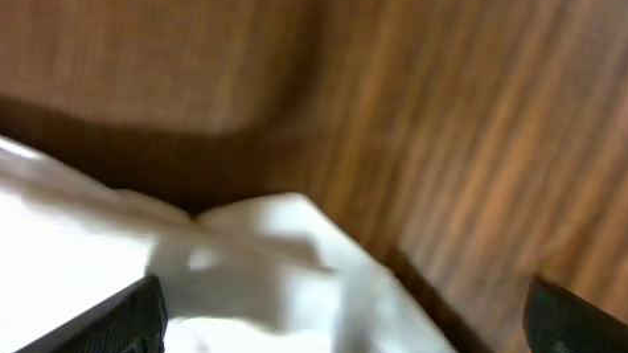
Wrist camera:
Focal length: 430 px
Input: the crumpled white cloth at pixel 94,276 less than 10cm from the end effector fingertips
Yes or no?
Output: yes
